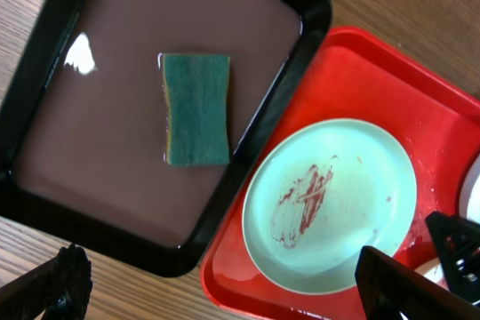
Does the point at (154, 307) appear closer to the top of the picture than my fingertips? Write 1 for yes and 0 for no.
0.

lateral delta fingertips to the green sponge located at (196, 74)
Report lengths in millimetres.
Maybe 21 mm left.

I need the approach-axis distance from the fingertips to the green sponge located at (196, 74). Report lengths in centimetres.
Roughly 16.4 cm ahead of the tips.

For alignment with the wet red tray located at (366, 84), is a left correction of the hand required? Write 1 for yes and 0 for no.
0

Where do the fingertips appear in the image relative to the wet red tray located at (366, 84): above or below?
The fingertips appear below the wet red tray located at (366, 84) in the image.

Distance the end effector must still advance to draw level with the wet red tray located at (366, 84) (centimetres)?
Looks like 21.2 cm.

